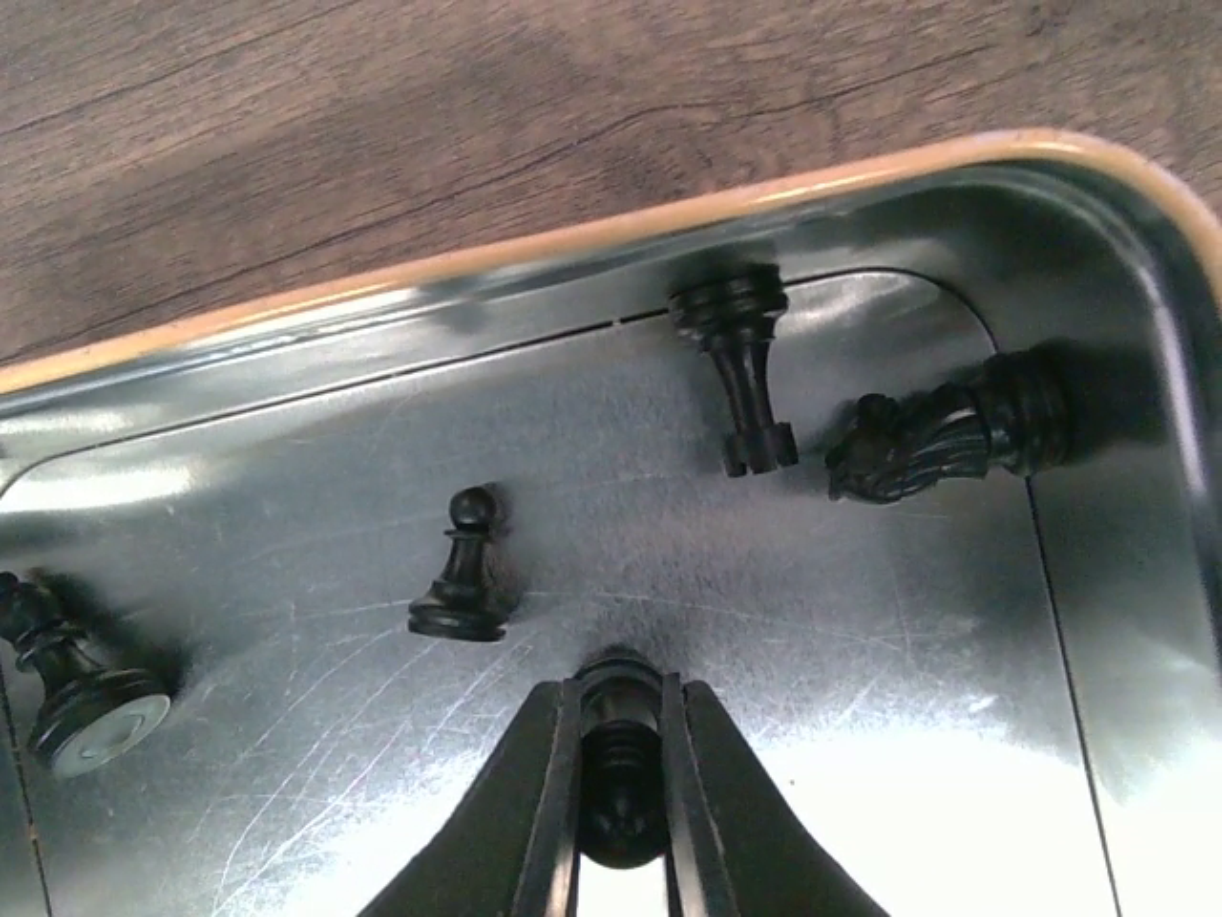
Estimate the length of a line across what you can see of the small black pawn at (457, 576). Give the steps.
Real size ≈ 2.3 cm
Edge pixels: (457, 493), (457, 639)
Size in the image = 639 - 493 = 146 px
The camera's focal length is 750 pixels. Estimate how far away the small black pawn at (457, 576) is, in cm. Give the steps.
Depth = focal length × real size / size in the image = 750 × 2.3 / 146 = 11.8 cm
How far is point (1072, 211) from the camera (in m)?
0.074
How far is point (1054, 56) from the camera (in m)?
0.117
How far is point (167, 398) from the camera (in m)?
0.127
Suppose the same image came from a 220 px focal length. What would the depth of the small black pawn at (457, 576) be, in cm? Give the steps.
Depth = focal length × real size / size in the image = 220 × 2.3 / 146 = 3.5 cm
